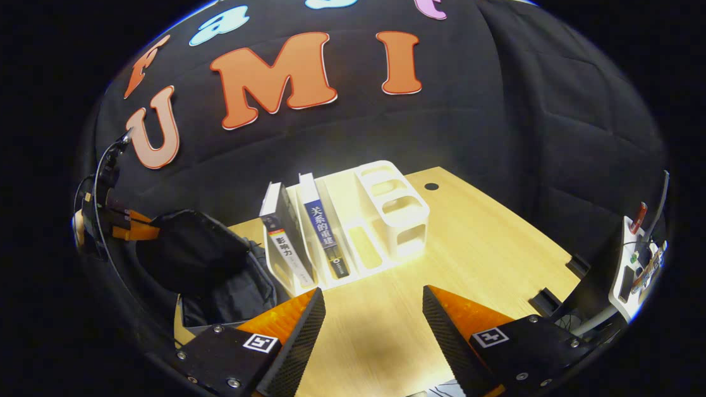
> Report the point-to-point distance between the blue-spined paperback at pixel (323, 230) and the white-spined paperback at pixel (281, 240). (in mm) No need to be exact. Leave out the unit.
80
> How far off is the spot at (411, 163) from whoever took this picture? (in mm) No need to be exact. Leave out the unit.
749
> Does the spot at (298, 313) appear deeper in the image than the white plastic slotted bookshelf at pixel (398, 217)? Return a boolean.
False
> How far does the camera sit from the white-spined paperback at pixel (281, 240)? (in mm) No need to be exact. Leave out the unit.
338
